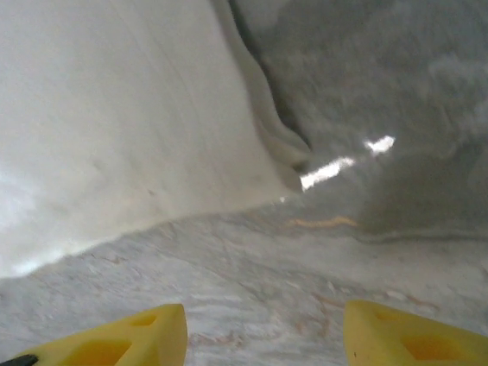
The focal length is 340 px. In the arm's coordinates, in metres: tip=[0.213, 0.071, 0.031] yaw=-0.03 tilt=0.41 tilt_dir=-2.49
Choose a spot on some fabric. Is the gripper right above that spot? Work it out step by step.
Fabric: pixel (132, 120)
Going straight down, the gripper lands at: (286, 256)
Offset right in the image ≈ -0.044 m
Offset up in the image ≈ 0.043 m
Image right, in the arm's axes = (cos(yaw), sin(yaw)) = (cos(-0.03), sin(-0.03)) = (1.000, -0.030)
Image up, in the arm's axes = (-sin(yaw), cos(yaw)) = (0.030, 1.000)
Move = offset right · image right + offset up · image up = -0.044 · (1.000, -0.030) + 0.043 · (0.030, 1.000) = (-0.043, 0.044) m
Goal = tip + move = (0.213, 0.071) + (-0.043, 0.044) = (0.170, 0.115) m
Distance to move = √((-0.043)² + 0.044²) = 0.062 m
Lined up (within 0.02 m)? 0.062 ≥ 0.02, so no
